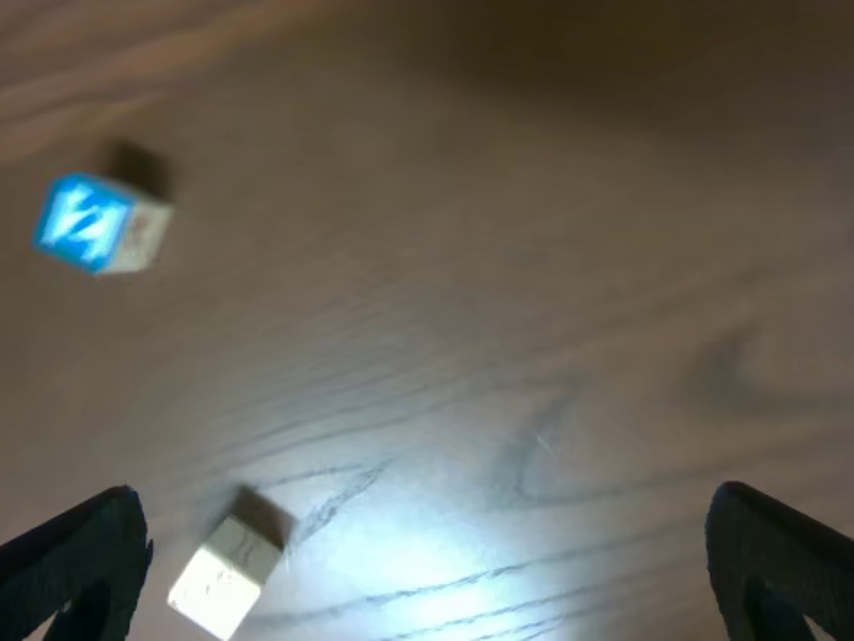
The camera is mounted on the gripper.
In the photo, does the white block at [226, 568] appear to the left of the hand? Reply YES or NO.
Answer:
YES
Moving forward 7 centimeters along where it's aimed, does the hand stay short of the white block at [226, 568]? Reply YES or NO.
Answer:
YES
